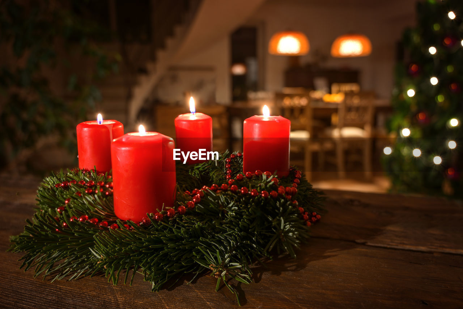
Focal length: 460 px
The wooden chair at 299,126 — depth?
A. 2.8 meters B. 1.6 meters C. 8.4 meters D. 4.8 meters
D

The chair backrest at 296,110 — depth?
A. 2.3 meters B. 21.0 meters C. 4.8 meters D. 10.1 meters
C

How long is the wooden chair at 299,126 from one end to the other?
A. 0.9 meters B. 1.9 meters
A

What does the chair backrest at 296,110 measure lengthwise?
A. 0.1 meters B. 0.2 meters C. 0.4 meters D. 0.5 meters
D

